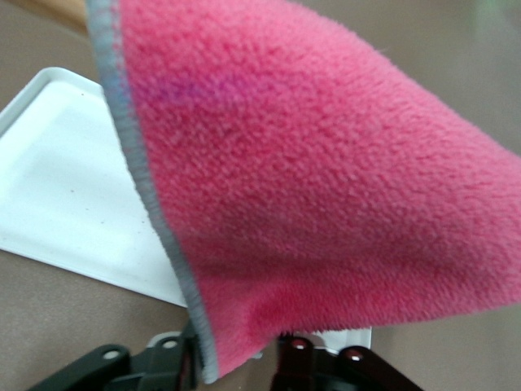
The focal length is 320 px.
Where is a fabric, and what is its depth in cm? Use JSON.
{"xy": [319, 195], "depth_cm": 6.8}
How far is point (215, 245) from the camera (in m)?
0.079
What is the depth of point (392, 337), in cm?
20.6
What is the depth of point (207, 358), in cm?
11.5
